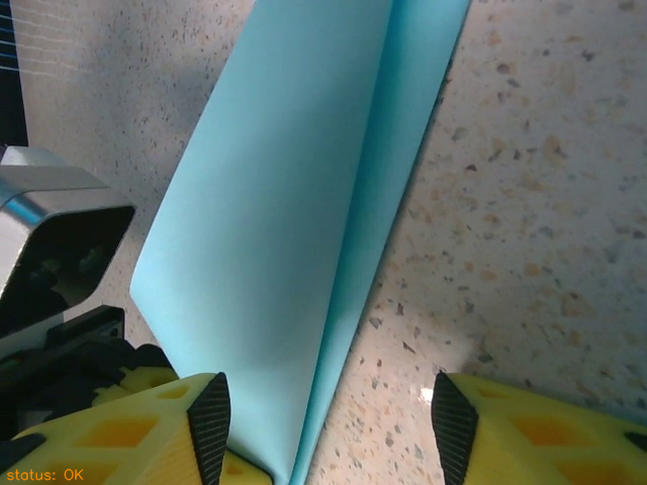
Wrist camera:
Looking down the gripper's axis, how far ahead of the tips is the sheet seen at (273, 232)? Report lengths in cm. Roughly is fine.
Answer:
3 centimetres
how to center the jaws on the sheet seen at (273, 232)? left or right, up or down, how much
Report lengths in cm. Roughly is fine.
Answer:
2 centimetres to the left, 3 centimetres up
